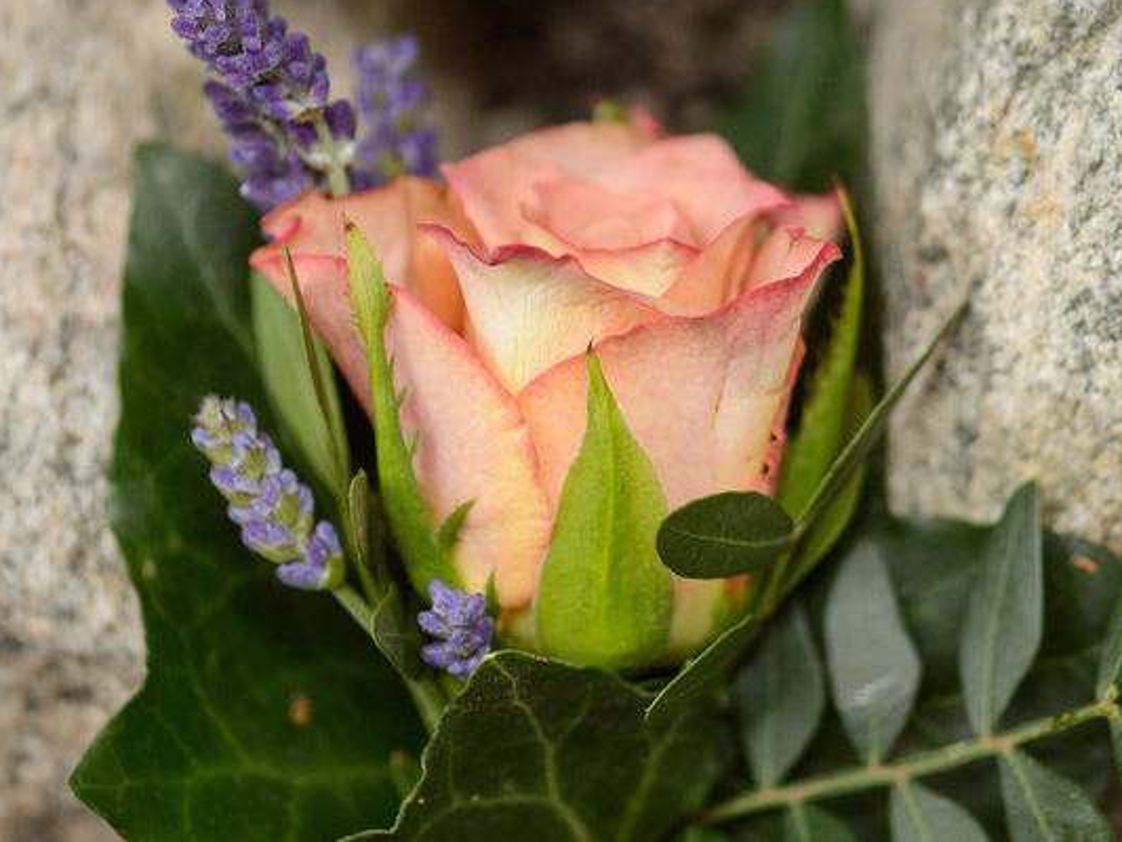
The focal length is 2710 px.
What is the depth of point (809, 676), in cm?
26.8
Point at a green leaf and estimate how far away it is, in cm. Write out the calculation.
Location: (390, 428)
Edge pixels: (352, 226), (424, 592)
Size in pixels = √((424 - 352)² + (592 - 226)²) = 373 px
Real size ≈ 3.4 cm
Depth = focal length · real size / size in pixels = 2710 · 3.4 / 373 = 24.7 cm
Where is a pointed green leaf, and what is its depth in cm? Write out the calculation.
Location: (203, 596)
Edge pixels: (152, 148), (259, 836)
Size in pixels = √((259 - 152)² + (836 - 148)²) = 696 px
Real size ≈ 6.8 cm
Depth = focal length · real size / size in pixels = 2710 · 6.8 / 696 = 26.5 cm
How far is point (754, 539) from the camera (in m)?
0.24
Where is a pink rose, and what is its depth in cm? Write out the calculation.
Location: (558, 295)
Edge pixels: (251, 262), (798, 333)
Size in pixels = √((798 - 251)² + (333 - 262)²) = 552 px
Real size ≈ 5.0 cm
Depth = focal length · real size / size in pixels = 2710 · 5.0 / 552 = 24.5 cm
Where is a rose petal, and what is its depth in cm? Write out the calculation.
Location: (470, 451)
Edge pixels: (394, 287), (529, 598)
Size in pixels = √((529 - 394)² + (598 - 287)²) = 339 px
Real size ≈ 3.0 cm
Depth = focal length · real size / size in pixels = 2710 · 3.0 / 339 = 24.0 cm
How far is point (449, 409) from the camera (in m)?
0.24
